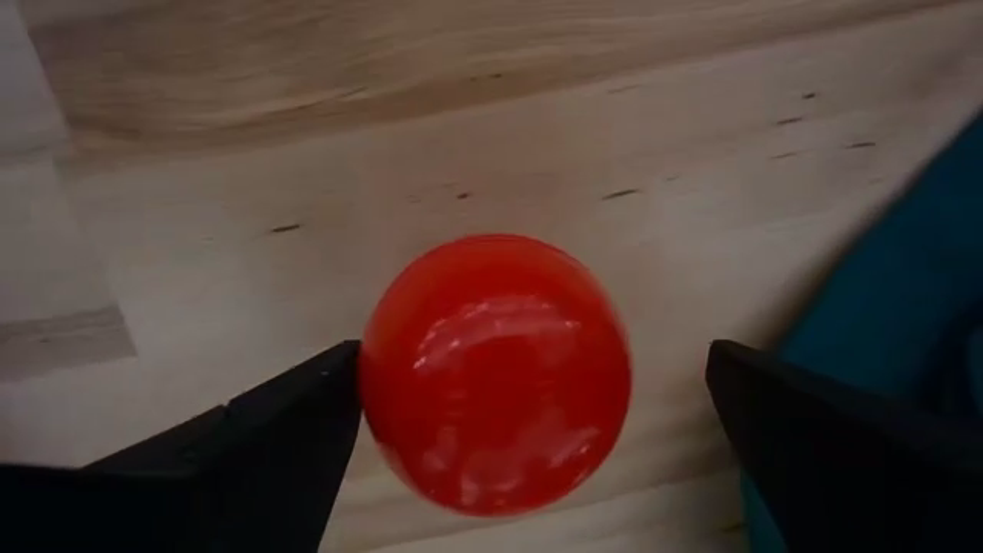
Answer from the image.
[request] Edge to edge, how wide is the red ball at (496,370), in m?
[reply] 0.050
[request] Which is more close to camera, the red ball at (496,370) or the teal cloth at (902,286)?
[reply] red ball
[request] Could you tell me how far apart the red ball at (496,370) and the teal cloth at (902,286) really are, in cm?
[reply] 11.8
